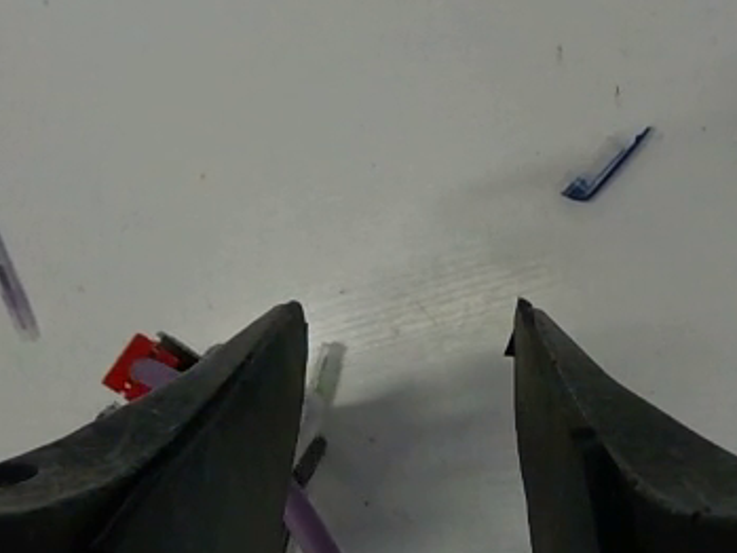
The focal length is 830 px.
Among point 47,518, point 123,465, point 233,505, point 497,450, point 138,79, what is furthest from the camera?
point 138,79

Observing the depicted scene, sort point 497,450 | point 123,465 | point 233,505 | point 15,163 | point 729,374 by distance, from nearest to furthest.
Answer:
point 123,465, point 233,505, point 729,374, point 497,450, point 15,163

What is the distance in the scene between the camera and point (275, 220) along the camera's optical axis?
46.2 centimetres

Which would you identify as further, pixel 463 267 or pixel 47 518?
pixel 463 267

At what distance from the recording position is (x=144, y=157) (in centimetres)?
50.6

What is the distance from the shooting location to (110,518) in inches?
2.67

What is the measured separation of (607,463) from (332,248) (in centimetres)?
37.1

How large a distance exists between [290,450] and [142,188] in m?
0.40

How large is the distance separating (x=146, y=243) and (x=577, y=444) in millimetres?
443

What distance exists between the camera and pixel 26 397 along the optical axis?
0.53 m

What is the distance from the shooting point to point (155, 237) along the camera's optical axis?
1.633 feet

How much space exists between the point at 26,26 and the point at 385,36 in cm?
26.6

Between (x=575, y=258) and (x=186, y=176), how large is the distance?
23.4 centimetres

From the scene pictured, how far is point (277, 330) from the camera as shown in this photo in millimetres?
131

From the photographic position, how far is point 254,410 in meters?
0.11

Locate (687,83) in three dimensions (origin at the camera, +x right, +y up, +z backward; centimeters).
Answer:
(14.8, 9.0, -37.0)

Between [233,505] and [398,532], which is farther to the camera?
[398,532]

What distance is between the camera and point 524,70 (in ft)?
1.33

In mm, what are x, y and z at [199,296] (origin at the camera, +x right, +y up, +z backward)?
(-95, -11, -481)

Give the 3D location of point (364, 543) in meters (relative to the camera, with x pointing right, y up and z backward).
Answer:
(-0.001, -0.134, -0.426)

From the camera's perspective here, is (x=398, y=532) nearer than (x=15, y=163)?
Yes

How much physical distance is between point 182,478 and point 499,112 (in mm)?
351

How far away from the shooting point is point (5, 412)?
1.766 ft
